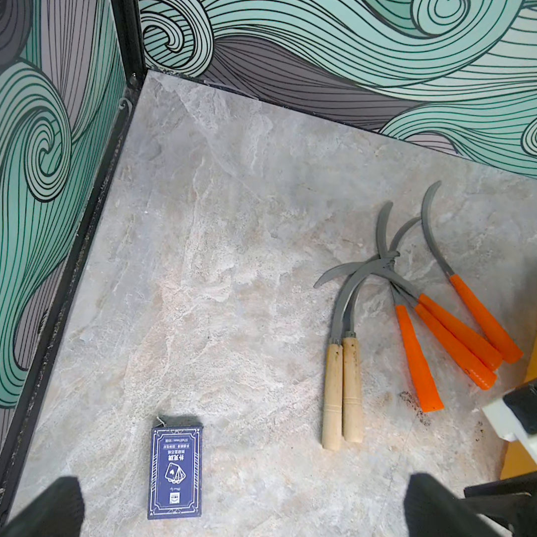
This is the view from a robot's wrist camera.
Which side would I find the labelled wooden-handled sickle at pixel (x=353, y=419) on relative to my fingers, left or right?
Right.
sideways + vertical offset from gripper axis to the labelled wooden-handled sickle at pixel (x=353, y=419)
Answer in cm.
Right by 14 cm / down by 24 cm.
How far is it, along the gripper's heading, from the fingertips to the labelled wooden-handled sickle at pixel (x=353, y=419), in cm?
25 cm.
